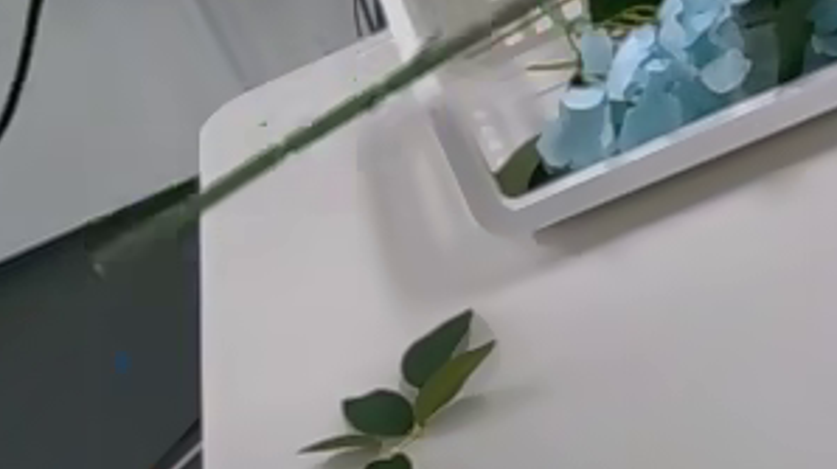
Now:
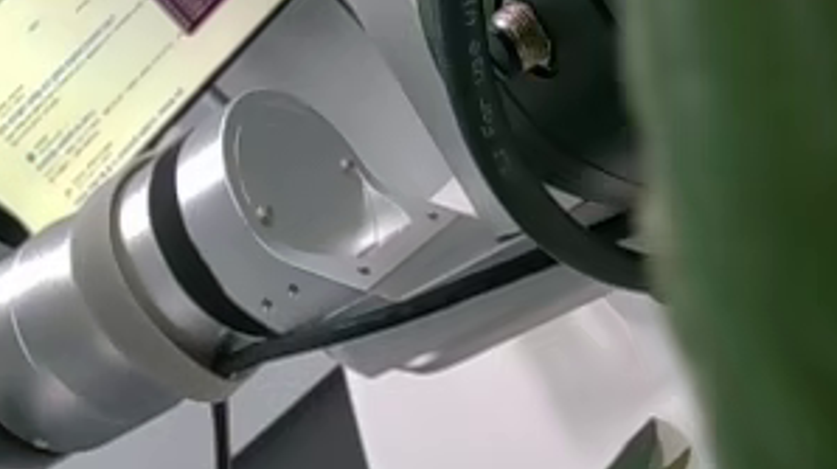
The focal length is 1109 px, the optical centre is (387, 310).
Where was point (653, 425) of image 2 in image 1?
[468, 316]
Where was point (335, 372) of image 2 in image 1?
[168, 191]
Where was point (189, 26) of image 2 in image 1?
out of view
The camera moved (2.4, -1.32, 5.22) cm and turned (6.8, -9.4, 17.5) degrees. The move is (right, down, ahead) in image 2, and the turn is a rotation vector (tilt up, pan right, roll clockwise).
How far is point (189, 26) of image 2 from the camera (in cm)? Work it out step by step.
Match in image 1: out of view, so can't triangulate
Estimated depth ≈ 197.5 cm
